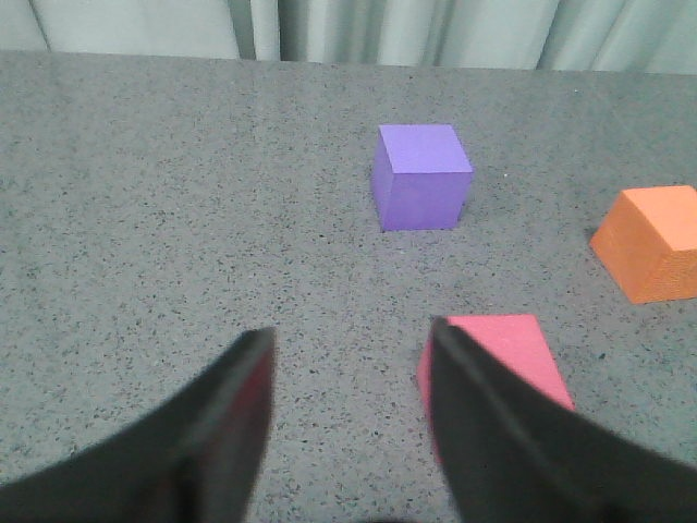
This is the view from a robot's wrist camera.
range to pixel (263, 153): 48.3 centimetres.
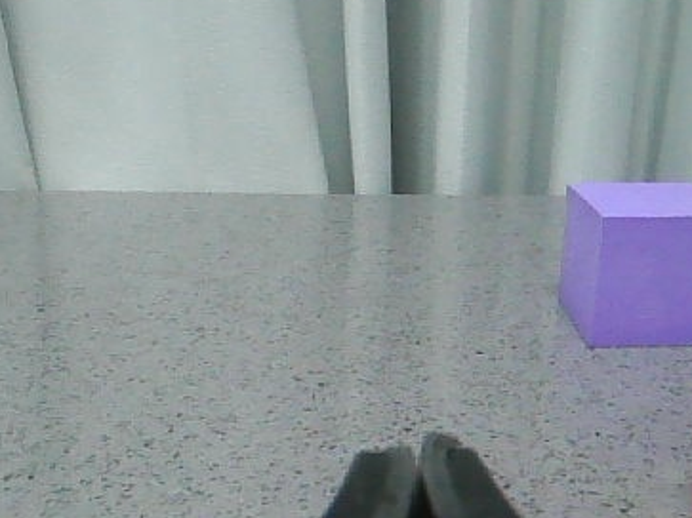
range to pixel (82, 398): 36.0 centimetres.
